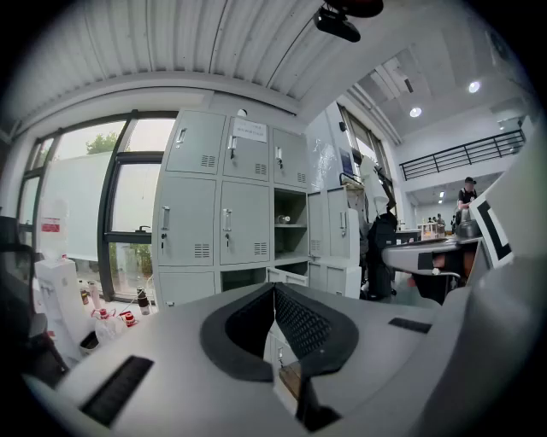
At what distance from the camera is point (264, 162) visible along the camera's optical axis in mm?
734

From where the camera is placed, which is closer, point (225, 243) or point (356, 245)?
point (225, 243)

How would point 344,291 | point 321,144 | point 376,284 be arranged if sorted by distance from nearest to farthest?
point 344,291, point 321,144, point 376,284

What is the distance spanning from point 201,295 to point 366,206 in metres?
1.610

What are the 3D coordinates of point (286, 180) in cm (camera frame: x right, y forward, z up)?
(8.7, 78.8, 24.8)

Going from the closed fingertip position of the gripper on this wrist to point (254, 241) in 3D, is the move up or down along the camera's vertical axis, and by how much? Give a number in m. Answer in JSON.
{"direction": "down", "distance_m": 0.059}

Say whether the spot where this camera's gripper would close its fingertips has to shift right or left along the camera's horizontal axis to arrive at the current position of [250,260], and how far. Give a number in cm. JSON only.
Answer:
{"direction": "left", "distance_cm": 12.2}

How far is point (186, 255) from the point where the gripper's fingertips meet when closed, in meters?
0.584

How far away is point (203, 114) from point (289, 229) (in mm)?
1050

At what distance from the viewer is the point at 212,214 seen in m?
0.587

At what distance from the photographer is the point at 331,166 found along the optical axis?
1.109 metres

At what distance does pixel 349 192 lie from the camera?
1596 mm

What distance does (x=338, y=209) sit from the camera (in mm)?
707

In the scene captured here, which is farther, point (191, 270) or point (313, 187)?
point (313, 187)

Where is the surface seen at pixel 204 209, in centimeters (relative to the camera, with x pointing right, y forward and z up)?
(-32.6, 57.3, 4.9)

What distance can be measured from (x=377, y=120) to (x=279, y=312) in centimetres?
629.5

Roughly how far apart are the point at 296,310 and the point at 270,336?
0.824m

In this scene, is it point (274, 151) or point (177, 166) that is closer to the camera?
point (177, 166)

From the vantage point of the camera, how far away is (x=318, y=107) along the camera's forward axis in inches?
51.57

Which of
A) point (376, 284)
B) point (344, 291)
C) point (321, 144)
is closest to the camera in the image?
point (344, 291)

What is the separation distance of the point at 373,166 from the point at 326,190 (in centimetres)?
100.7

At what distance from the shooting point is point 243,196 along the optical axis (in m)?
0.661

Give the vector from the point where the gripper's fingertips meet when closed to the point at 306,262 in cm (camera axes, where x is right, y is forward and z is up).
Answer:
(23.3, 77.7, -25.6)

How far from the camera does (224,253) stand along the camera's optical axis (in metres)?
0.593

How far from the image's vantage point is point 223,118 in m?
0.644

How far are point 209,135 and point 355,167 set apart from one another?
7.707 ft

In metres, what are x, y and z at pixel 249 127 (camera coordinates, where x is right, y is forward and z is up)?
(-0.151, 0.711, 0.588)
